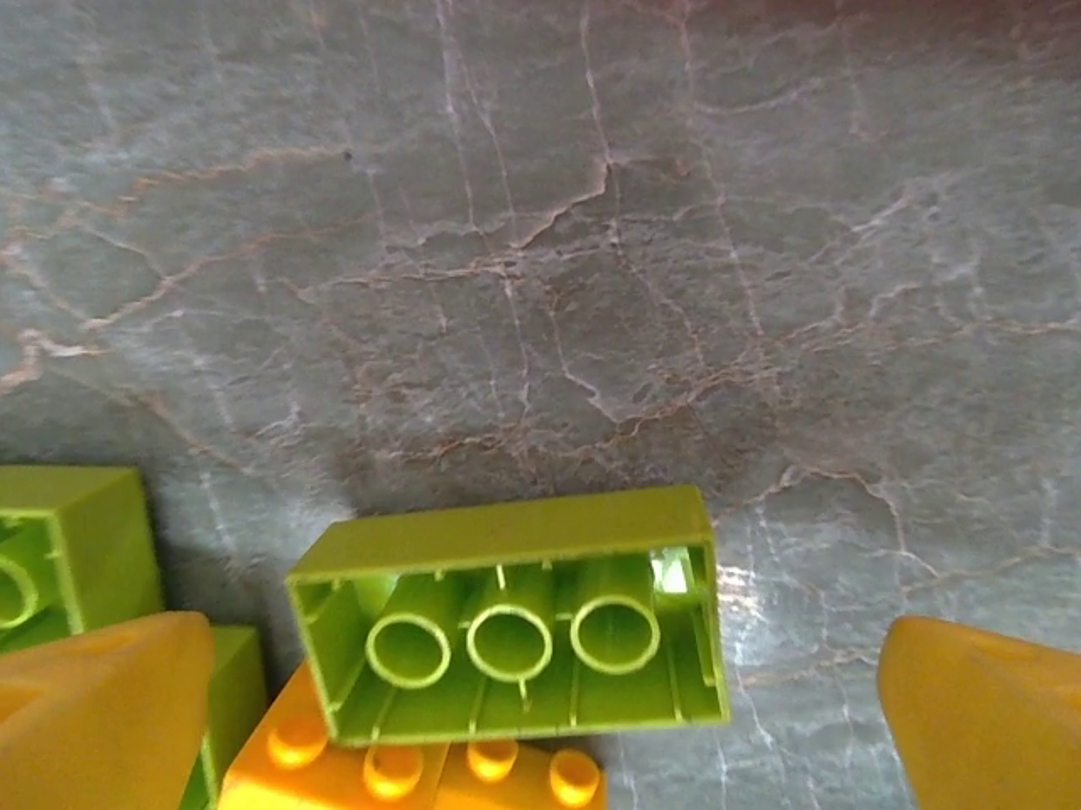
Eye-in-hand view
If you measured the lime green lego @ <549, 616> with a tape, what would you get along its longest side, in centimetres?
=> 6.2
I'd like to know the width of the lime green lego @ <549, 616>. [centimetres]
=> 3.6
